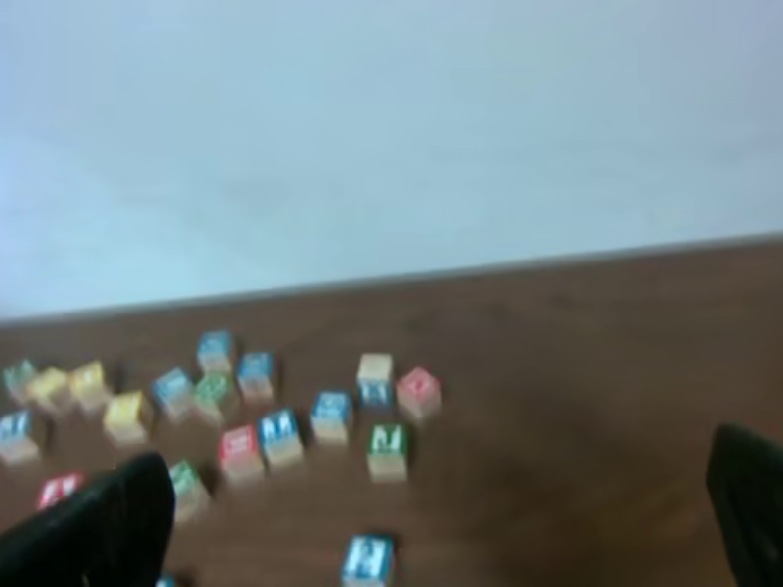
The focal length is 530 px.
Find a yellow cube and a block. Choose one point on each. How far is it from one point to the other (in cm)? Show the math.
Yellow cube: pixel (129, 410), depth ~ 48.6 cm
Block: pixel (369, 556), depth ~ 36.3 cm
Difference across the image ~ 24.5 cm
Depth difference = 48.6 - 36.3 = 12.3 cm
Total distance = sqrt(difference across the image**2 + depth difference**2) = sqrt(24.5**2 + 12.3**2) = 27.4 cm
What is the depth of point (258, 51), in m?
0.494
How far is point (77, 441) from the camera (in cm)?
50.0
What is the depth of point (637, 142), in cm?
58.0
